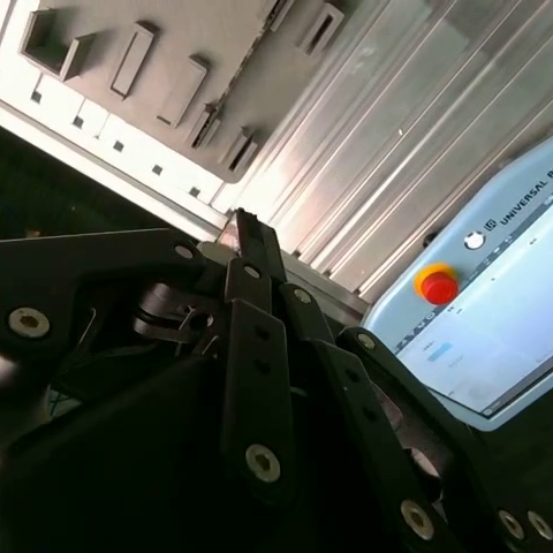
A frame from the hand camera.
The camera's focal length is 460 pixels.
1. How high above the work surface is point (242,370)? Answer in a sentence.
Its height is 339 mm.
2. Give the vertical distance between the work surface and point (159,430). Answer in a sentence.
It's 354 mm up.
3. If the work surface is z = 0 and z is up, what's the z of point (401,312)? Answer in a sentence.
It's 39 mm up.
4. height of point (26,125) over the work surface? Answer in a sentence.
It's 0 mm up.
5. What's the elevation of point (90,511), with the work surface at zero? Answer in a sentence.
Its height is 371 mm.
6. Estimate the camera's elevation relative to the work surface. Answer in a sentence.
It's 402 mm up.
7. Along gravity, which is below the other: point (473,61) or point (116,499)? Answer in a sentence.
Point (473,61) is lower.
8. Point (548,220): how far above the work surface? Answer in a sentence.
Its height is 33 mm.
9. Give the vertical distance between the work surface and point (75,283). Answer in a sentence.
It's 330 mm up.
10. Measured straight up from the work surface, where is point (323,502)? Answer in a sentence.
It's 357 mm up.
